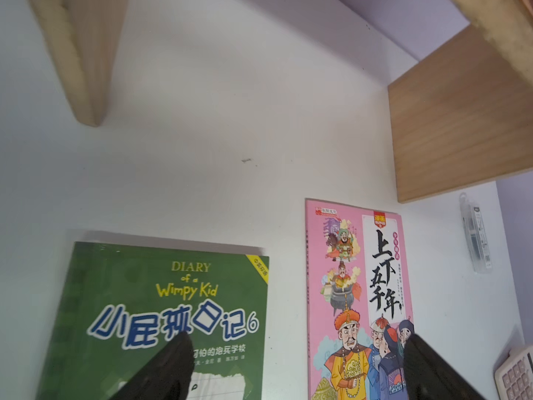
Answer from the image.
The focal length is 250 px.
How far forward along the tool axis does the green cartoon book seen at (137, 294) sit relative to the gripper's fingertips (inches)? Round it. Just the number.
3

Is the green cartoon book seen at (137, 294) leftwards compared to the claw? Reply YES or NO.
YES.

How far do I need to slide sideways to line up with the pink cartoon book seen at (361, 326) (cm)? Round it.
right: 8

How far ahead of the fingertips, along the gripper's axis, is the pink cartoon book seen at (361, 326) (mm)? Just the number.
141

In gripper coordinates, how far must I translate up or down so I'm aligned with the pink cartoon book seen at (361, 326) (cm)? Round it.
down: 17

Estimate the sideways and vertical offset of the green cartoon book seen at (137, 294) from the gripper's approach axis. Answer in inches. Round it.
left: 5 / down: 2

